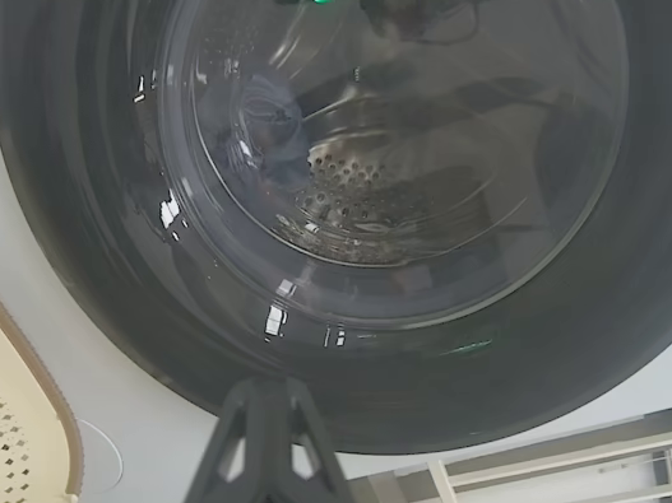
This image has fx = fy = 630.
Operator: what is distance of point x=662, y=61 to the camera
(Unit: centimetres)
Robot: Approximately 37.8 cm.
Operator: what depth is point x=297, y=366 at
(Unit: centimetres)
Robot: Approximately 46.2 cm.
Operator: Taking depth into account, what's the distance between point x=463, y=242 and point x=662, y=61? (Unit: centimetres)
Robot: Approximately 16.0 cm.
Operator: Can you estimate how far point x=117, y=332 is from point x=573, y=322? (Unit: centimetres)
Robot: Approximately 32.3 cm.
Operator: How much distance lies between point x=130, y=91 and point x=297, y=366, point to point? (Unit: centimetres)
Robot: Approximately 22.3 cm.
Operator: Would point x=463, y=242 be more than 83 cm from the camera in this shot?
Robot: No.
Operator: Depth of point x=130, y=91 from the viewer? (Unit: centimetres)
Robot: Approximately 40.3 cm.
